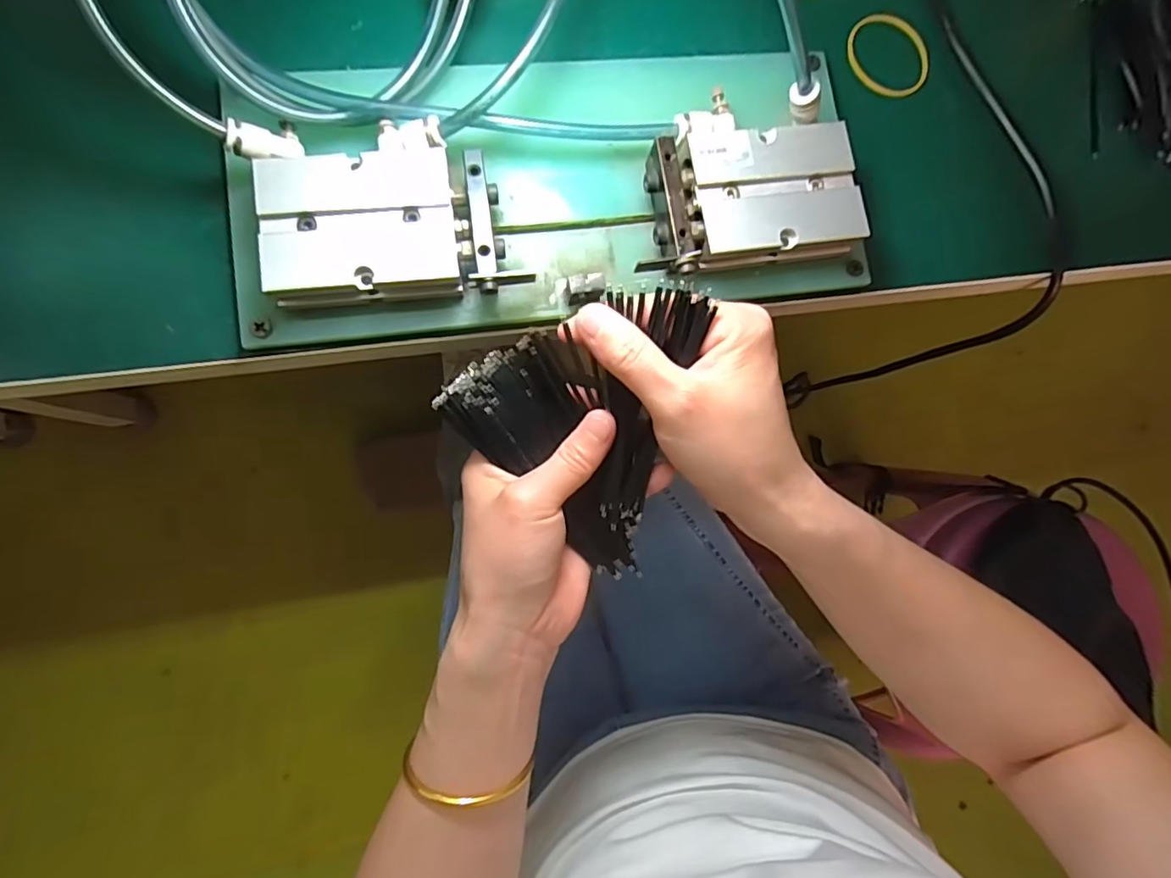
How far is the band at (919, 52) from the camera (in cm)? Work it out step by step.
Edge pixels: (887, 13), (887, 98)
Physical span: about 4.4 cm
Span in the image = 98 - 13 = 85 px
Focal length: about 570 px
Depth = focal length * physical span / span in the image = 570 * 4.4 / 85 = 29.5 cm
